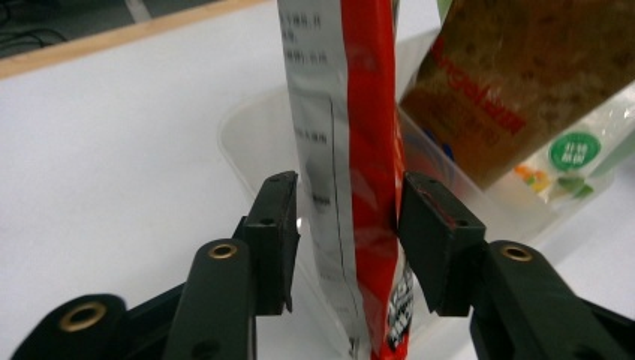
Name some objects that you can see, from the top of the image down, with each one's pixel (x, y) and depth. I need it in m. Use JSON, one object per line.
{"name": "brown snack package", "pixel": [499, 80], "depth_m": 0.153}
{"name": "translucent plastic bin", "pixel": [258, 138], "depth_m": 0.191}

